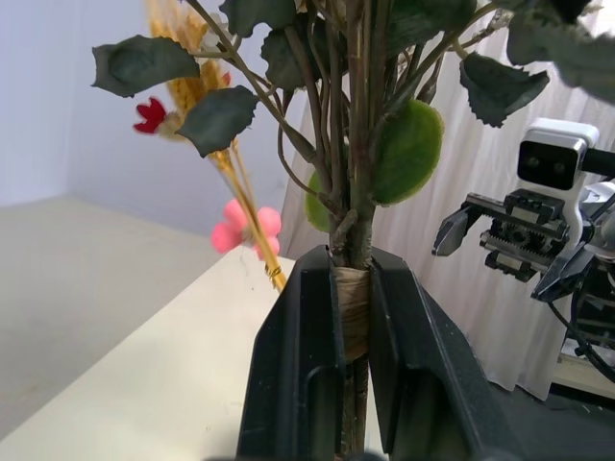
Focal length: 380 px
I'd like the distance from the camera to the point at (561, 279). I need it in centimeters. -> 22.9
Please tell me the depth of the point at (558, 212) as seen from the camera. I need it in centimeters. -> 22.8
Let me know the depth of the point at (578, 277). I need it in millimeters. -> 230
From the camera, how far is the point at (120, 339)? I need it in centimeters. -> 40.1
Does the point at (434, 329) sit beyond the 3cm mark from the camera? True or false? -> true
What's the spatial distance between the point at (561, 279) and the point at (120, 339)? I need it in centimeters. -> 40.5
